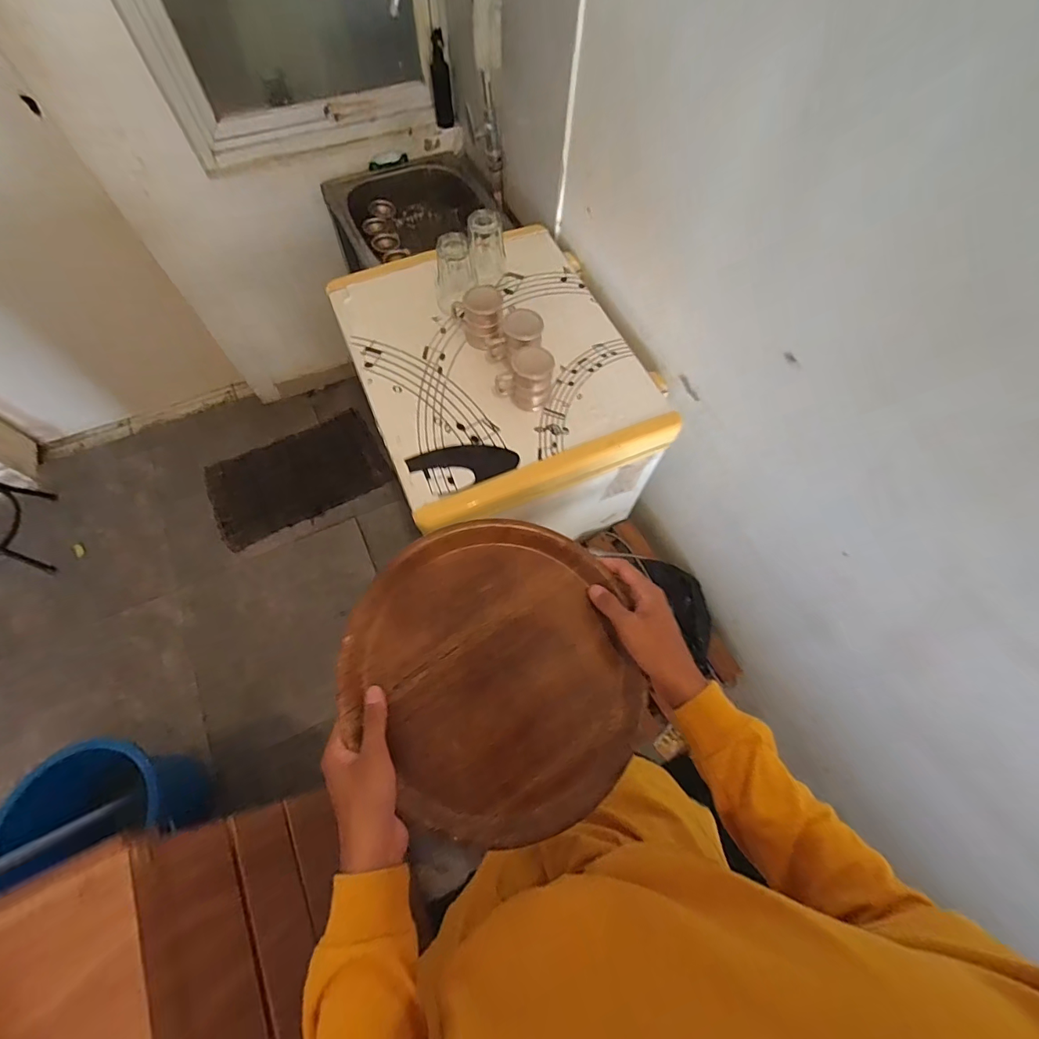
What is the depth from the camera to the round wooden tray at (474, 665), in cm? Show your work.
Opposite edges: (491, 519), (491, 850)
Actual size parallel to the image plane: about 32.8 cm
Apparent size = 850 - 519 = 331 px
Focal length: about 460 px
Depth = focal length * actual size / apparent size = 460 * 32.8 / 331 = 45.6 cm
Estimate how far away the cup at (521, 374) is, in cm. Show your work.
Opposite edges: (546, 349), (514, 405)
Actual size parallel to the image plane: about 11.6 cm
Apparent size = sqrt((546 - 514)^2 + (405 - 349)^2) = 64 px
Depth = focal length * actual size / apparent size = 460 * 11.6 / 64 = 83.4 cm
